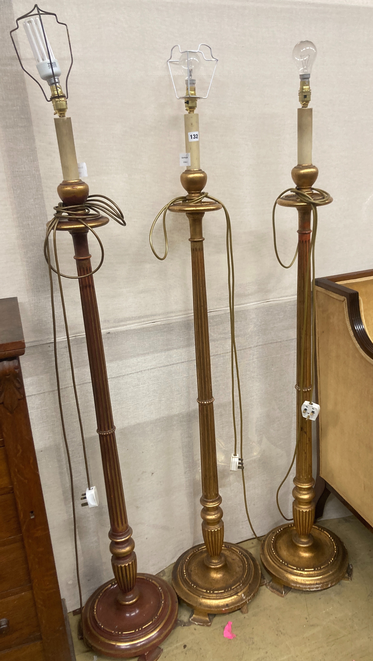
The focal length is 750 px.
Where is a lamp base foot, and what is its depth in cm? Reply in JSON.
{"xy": [216, 581], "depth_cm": 236.0}
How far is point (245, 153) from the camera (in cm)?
223.8
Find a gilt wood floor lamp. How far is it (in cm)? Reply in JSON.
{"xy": [127, 592], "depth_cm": 223.7}
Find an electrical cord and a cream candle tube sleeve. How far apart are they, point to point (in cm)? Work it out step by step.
Electrical cord: pixel (53, 228), depth ~ 187.5 cm
Cream candle tube sleeve: pixel (67, 148), depth ~ 184.7 cm
Difference in the image plane ~ 19.6 cm
Depth difference = 187.5 - 184.7 = 2.8 cm
Straight-line distance = sqrt(difference in the image plane**2 + depth difference**2) = sqrt(19.6**2 + 2.8**2) = 19.8 cm
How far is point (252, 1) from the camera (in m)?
2.131
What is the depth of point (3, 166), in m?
1.971
